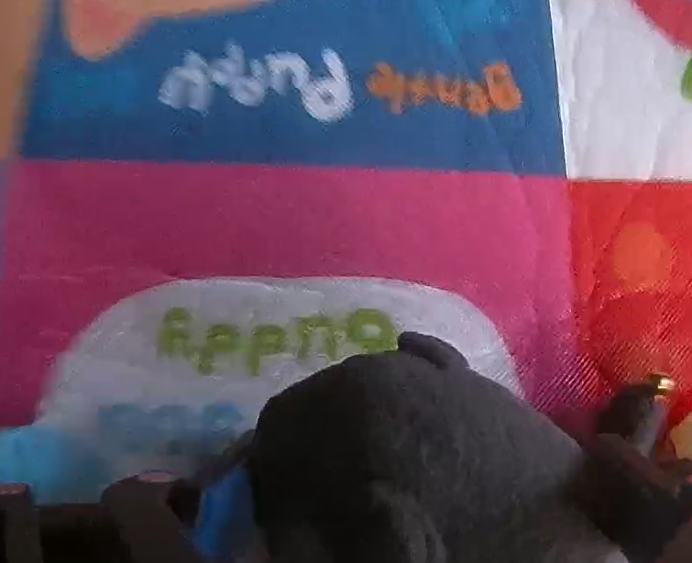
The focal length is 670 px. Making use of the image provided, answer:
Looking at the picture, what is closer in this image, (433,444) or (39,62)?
(433,444)

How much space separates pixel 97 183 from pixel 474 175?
0.418 feet

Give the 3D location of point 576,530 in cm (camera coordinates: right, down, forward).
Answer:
(3.7, 4.1, 10.2)

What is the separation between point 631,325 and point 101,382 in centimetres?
17.3

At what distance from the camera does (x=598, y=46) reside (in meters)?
0.237

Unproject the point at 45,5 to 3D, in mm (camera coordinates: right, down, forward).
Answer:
(-117, -103, 228)

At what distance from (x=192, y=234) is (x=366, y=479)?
133 mm

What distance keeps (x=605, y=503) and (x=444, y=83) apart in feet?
0.553

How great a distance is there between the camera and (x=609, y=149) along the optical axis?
23.0cm

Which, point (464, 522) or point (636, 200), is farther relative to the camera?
point (636, 200)

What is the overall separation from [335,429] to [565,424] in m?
0.120

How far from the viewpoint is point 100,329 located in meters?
0.206

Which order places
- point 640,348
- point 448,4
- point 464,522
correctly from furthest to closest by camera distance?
point 448,4, point 640,348, point 464,522

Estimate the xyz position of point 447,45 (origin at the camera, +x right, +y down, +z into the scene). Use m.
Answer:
(0.036, -0.086, 0.237)

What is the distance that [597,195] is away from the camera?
0.745 ft

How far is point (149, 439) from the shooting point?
7.47 inches

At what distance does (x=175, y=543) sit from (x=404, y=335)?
12.0cm

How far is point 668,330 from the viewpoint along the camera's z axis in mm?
216

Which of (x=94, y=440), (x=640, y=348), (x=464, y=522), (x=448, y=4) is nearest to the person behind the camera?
(x=464, y=522)

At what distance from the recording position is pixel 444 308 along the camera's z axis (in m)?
0.217

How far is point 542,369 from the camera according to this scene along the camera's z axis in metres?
0.213

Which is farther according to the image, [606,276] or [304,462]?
[606,276]

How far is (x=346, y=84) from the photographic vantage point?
231 mm
